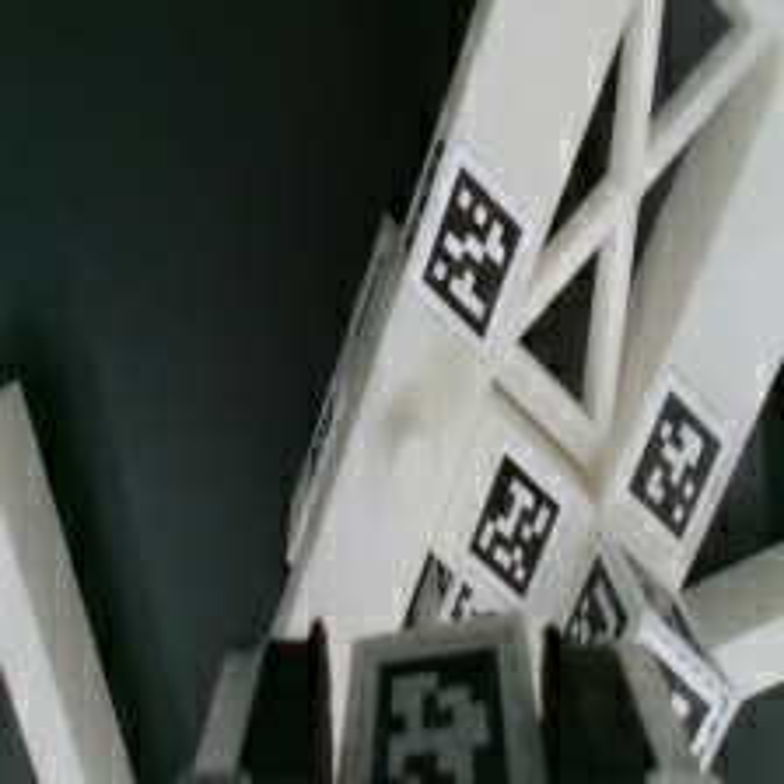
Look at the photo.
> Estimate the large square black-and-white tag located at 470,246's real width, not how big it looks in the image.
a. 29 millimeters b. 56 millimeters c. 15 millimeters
a
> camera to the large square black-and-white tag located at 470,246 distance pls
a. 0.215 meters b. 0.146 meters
b
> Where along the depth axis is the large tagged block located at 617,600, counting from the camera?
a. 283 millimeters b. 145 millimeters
b
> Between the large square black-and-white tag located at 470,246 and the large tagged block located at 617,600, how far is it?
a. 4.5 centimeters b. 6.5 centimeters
b
